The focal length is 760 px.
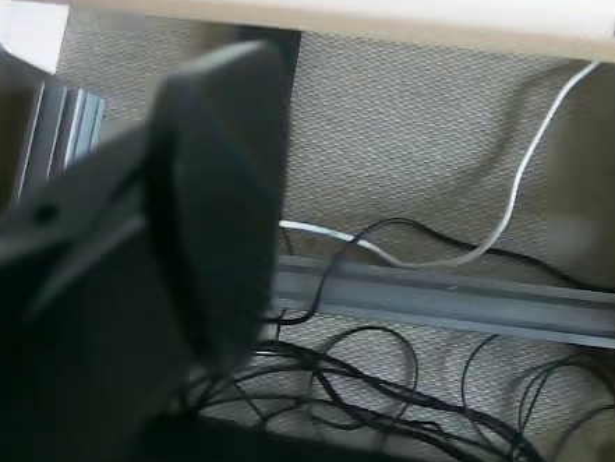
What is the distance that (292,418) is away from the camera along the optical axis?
0.973 meters

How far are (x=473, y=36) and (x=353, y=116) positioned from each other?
0.763m

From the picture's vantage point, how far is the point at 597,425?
0.861 metres

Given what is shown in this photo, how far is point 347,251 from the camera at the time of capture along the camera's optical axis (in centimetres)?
94.7

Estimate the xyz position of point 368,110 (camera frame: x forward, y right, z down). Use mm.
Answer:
(938, 78, -149)

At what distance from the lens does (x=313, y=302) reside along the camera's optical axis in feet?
2.994

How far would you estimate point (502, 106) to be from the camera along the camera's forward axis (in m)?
0.883

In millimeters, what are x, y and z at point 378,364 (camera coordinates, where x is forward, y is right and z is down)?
(945, 91, 160)

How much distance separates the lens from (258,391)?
0.990 meters

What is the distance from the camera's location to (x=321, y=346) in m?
0.968

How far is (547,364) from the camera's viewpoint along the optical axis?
34.73 inches

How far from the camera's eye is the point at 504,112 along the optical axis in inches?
34.74

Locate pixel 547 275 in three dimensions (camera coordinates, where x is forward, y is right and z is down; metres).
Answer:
(0.880, 0.286, 0.055)
